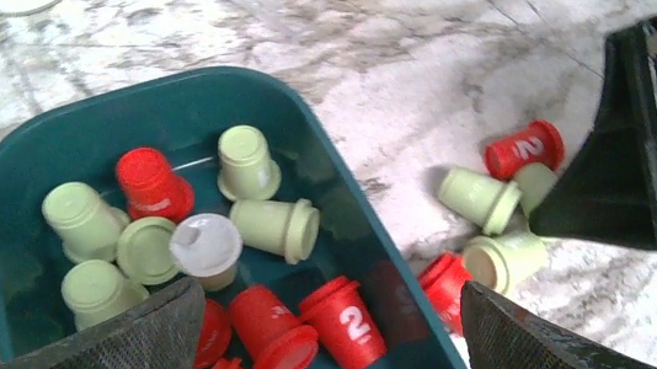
Q: does the gripper need to shift left to line up with the dark teal storage basket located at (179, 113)
Return a boolean.
A: True
Q: How far is the dark teal storage basket in front of your fingers, counting only the direction they point, in cm?
A: 14.0 cm
